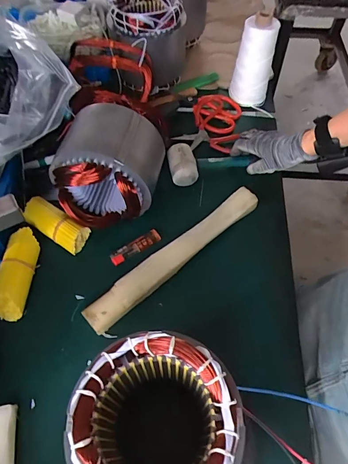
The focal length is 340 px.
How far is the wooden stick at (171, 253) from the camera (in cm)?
53.6
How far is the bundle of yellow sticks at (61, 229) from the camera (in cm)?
55.2
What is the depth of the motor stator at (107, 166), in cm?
53.4
